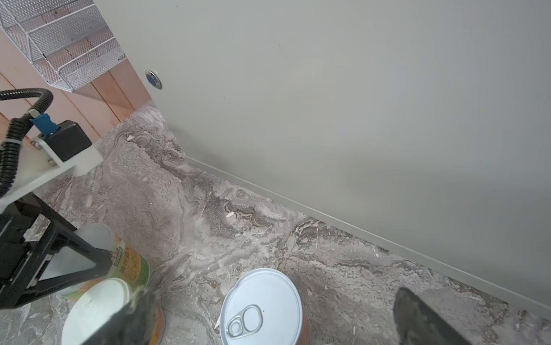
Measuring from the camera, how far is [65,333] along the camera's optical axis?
23.2cm

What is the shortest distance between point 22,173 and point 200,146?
21.1cm

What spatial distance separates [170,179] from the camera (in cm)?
45.5

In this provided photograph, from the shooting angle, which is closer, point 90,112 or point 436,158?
point 436,158

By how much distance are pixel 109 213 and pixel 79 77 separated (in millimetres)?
291

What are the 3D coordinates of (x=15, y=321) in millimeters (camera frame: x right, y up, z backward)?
(-358, -192, -335)

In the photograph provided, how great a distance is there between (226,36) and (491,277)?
0.314 m

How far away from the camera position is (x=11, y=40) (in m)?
0.465

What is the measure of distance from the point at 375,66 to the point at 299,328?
19.5 cm

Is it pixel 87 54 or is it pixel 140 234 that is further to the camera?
pixel 87 54

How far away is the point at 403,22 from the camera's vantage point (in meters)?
0.130

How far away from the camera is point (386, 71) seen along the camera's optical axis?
0.501ft

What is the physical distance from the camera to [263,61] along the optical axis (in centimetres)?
20.2

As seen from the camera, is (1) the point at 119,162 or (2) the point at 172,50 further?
(1) the point at 119,162

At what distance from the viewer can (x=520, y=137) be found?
0.138 meters

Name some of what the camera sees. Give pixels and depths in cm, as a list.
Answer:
- pull-tab can (261, 321): 21.6 cm

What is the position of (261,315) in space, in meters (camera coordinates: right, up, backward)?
(-0.013, -0.117, -0.219)

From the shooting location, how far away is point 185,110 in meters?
0.340
